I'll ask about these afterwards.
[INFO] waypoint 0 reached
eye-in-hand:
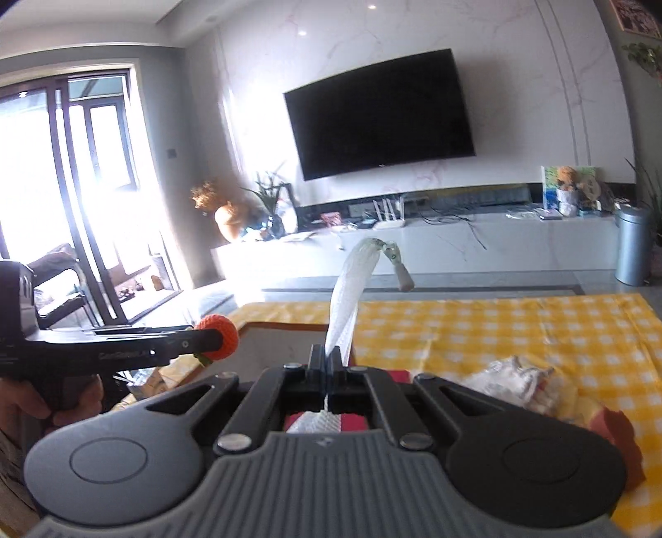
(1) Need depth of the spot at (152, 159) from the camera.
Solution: 2.18 meters
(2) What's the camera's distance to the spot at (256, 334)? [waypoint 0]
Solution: 0.56 meters
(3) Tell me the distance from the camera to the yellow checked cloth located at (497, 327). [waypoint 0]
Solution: 0.54 meters
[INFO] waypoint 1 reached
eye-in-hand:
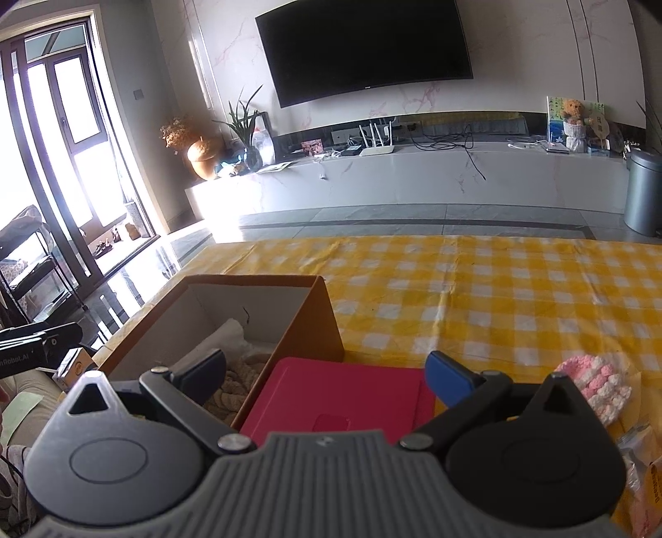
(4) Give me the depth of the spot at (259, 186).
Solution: 1.98 meters
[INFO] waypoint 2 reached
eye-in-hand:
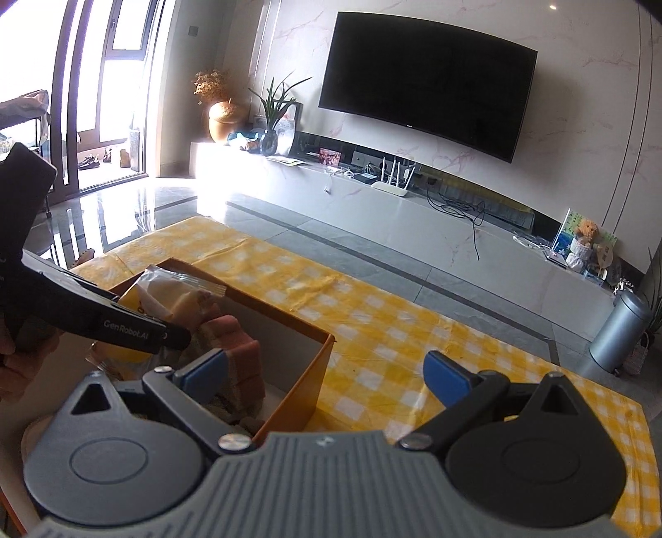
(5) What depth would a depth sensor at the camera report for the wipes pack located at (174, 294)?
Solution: 0.22 meters
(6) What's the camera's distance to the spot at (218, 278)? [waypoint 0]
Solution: 2.75 meters
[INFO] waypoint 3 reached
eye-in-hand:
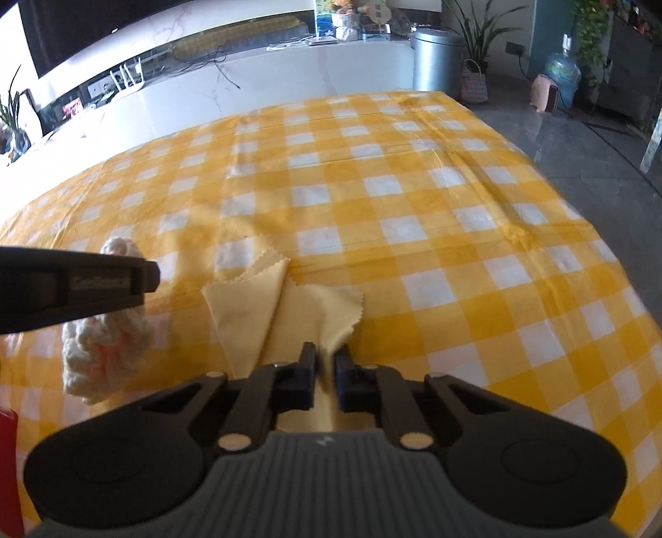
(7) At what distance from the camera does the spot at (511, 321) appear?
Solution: 0.16 meters
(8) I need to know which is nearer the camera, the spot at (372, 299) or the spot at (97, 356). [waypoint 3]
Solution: The spot at (97, 356)
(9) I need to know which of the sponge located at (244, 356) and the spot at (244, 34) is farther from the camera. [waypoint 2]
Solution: The spot at (244, 34)
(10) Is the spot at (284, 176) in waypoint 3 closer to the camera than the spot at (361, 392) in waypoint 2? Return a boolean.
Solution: True
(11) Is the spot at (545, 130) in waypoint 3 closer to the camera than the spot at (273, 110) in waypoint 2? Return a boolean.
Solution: True
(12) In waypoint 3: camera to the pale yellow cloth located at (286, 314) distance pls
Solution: 0.18 meters
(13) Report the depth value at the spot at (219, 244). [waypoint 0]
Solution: 2.73 meters
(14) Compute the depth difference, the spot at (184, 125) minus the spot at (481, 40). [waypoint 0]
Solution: 1.15 meters
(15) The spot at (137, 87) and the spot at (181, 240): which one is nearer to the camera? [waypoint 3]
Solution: The spot at (181, 240)
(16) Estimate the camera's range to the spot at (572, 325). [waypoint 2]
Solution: 1.30 meters
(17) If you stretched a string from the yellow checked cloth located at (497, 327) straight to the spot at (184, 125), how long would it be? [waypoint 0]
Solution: 2.93 meters
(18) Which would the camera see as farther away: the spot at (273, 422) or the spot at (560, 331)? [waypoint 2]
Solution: The spot at (560, 331)
